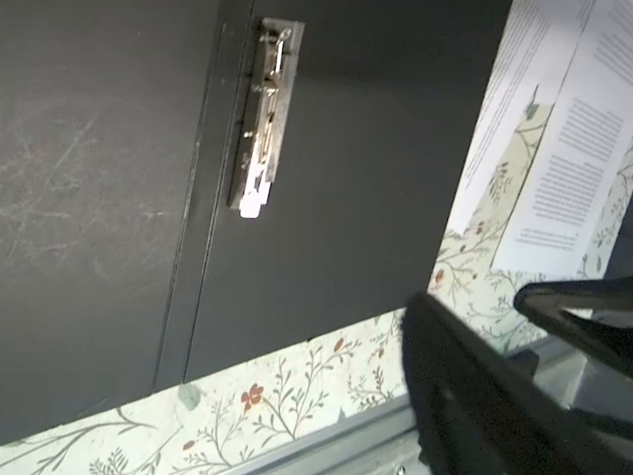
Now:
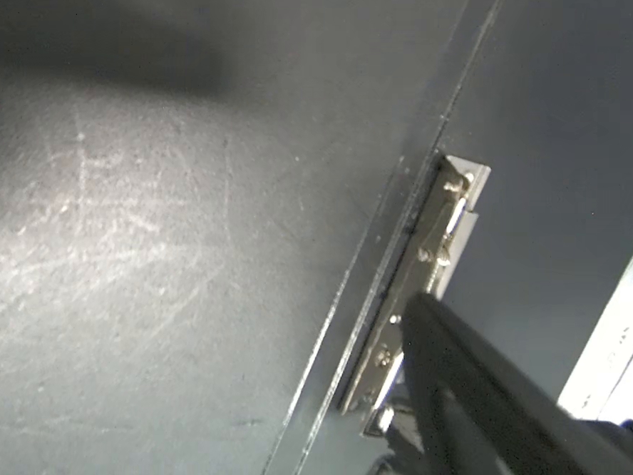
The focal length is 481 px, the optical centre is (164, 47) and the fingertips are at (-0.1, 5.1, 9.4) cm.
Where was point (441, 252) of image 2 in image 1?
[266, 83]
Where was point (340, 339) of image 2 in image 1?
[214, 155]
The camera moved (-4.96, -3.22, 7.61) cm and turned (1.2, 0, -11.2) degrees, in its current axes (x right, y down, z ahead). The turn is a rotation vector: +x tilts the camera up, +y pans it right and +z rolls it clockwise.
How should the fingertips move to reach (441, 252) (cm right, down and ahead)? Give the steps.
Match in image 1: (266, 83)
Lens distortion: small
Corrected for the turn = (266, 83) rotated by (-1.2, 0, 11.2) degrees = (256, 112)
Parallax in x = 256 - 441 = -185 px
Pixels from centre = 256 - 164 = 92 px
Depth = (focal length * move right - pixels from centre * move ahead) / parallax = (481 * (-4.96) - 92 * 7.61) / (-185) = (-2385.76 - 700.12) / (-185) = -3085.88 / (-185) = 16.7 cm
Right of the camera: about 9.6 cm
Down from the camera: about 6.6 cm
From the fingertips = (right, down, depth) - fingertips = (9.6, 6.6, 16.7) - (-0.1, 5.1, 9.4) = (9.7, 1.5, 7.3) cm
If I closed now, would that point be between the fingertips? no
